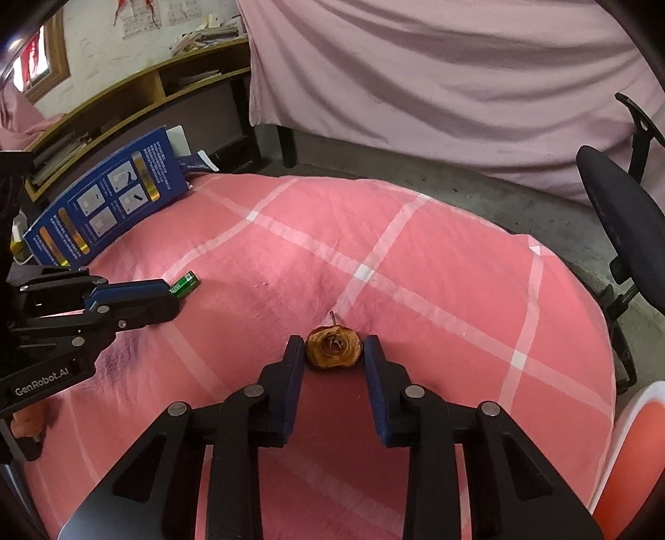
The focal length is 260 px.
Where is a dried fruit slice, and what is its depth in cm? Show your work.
Position in the image: (332, 347)
Edges: (332, 325), (336, 368)
Size in pixels = √((336 − 332)² + (368 − 325)²) = 43 px
Physical size ≈ 2.0 cm
Distance from the camera = focal length × physical size ÷ size in pixels = 260 × 2.0 ÷ 43 = 12.1 cm
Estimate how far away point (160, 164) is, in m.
0.183
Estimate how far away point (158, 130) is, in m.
0.164
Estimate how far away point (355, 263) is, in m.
0.153
